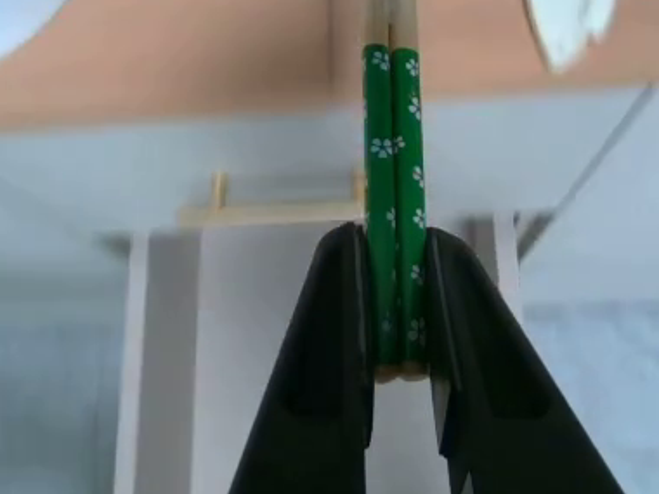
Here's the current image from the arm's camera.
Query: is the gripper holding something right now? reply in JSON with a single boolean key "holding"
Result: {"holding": true}
Query: Estimate how far from the lens the point at [583, 66] is.
Result: approx. 236 millimeters
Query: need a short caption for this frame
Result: A pair of green flower-patterned chopsticks gripped between two black jaws.
Query: Check which of the point at [611, 61] and the point at [14, 474] is farther from the camera.
Result: the point at [14, 474]
Query: Which is nearer to the camera, would you say: the point at [455, 160] or the chopsticks at pixel [389, 106]?
Result: the chopsticks at pixel [389, 106]
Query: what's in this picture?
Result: A wrist-camera view of black gripper fingers pinching two green sticks with white flowers, with a blurry wooden surface and pale furniture behind them.
